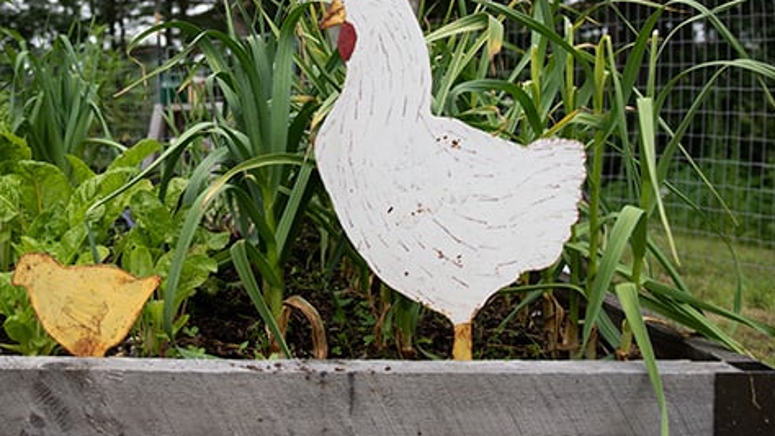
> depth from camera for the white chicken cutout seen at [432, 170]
44.0 inches
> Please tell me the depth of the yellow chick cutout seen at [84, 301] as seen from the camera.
43.0 inches
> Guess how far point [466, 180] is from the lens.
43.5 inches
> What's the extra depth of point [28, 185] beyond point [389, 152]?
10.3 inches
